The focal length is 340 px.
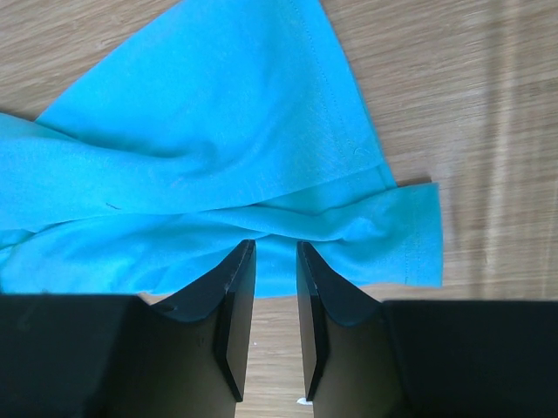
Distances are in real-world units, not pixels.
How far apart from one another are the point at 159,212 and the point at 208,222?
1.34 inches

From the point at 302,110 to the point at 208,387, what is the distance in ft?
0.527

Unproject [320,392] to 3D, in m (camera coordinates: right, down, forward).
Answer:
(0.009, 0.043, 0.079)

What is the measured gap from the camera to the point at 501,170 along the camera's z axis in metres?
0.182

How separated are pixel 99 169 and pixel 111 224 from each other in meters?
0.043

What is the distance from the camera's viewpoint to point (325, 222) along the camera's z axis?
0.202 meters

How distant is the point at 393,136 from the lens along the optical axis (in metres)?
0.191

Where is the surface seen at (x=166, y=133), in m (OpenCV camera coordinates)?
(-0.074, -0.049, 0.221)

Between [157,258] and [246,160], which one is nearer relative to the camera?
[246,160]

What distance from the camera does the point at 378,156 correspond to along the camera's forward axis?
0.639 ft

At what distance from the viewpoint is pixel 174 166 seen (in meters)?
0.215

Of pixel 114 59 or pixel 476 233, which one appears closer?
pixel 476 233

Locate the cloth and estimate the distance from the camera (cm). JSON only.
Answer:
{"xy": [218, 131], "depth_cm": 21.2}

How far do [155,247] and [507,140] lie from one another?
0.220m

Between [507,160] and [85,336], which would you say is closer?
[85,336]

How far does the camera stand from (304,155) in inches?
7.85

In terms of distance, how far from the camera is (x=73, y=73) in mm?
231

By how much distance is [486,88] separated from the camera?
0.173 meters
